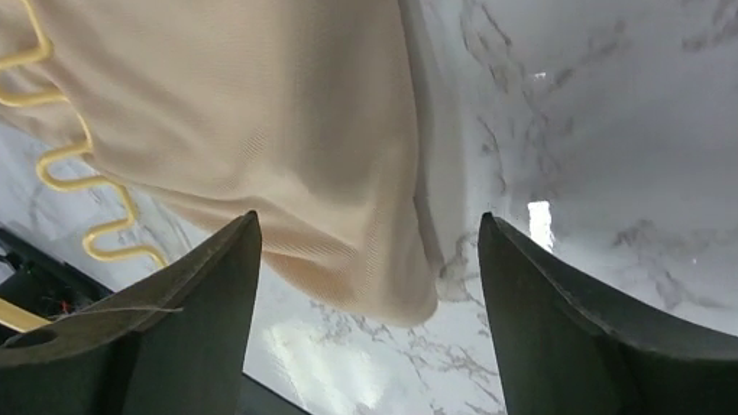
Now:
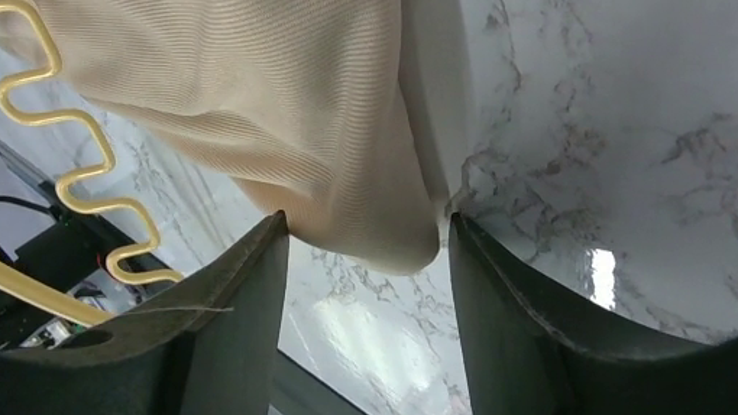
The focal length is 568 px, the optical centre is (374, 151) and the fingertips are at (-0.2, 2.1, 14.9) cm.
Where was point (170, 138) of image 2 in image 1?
[192, 214]
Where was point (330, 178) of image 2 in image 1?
[354, 256]
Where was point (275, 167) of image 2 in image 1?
[302, 245]
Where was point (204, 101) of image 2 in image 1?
[238, 193]
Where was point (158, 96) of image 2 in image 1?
[188, 182]
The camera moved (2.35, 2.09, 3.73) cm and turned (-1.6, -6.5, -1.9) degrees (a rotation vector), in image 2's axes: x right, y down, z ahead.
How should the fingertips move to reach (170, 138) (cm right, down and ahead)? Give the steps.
Same point in image 1: (192, 214)
Lens distortion: small
Corrected for the turn = (192, 214) rotated by (1.6, 6.5, 1.9) degrees = (260, 192)
Disparity in x = 260 - 170 = 90 px
Pixels from centre = 260 - 374 = -114 px
Depth = (focal length * move right - pixels from centre * move ahead) / disparity = (568 * 2.35 - (-114) * 3.73) / 90 = (1334.8 - (-425.22)) / 90 = 1760.02 / 90 = 19.6 cm
Right of the camera = (x - centre x) * depth / focal length = (170 - 374) * 19.6 / 568 = -7.0 cm
Down from the camera = (y - centre y) * depth / focal length = (138 - 151) * 19.6 / 568 = -0.4 cm
From the fingertips = (right, down, depth) - fingertips = (-7.0, -0.4, 19.6) - (-0.2, 2.1, 14.9) = (-6.8, -2.5, 4.7) cm
Is that point where the fingertips would close? no
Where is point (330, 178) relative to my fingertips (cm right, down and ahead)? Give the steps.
Same point in image 1: (354, 256)
Lens distortion: small
Corrected for the turn = (354, 256) rotated by (1.6, 6.5, 1.9) degrees = (415, 240)
Disparity in x = 415 - 330 = 85 px
Pixels from centre = 415 - 374 = 41 px
Depth = (focal length * move right - pixels from centre * move ahead) / disparity = (568 * 2.35 - 41 * 3.73) / 85 = (1334.8 - 152.93) / 85 = 1181.87 / 85 = 13.9 cm
Right of the camera = (x - centre x) * depth / focal length = (330 - 374) * 13.9 / 568 = -1.1 cm
Down from the camera = (y - centre y) * depth / focal length = (178 - 151) * 13.9 / 568 = 0.7 cm
From the fingertips = (right, down, depth) - fingertips = (-1.1, 0.7, 13.9) - (-0.2, 2.1, 14.9) = (-0.9, -1.4, -1.0) cm
Is that point where the fingertips would close? maybe
